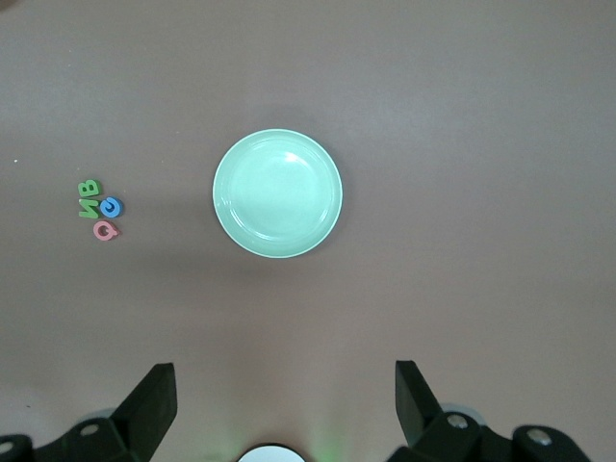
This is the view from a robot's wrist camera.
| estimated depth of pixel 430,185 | 0.59 m. |
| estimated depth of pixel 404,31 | 0.54 m. |
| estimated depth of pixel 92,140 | 0.58 m. |
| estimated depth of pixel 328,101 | 0.57 m. |
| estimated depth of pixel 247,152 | 0.58 m. |
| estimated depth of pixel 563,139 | 0.57 m. |
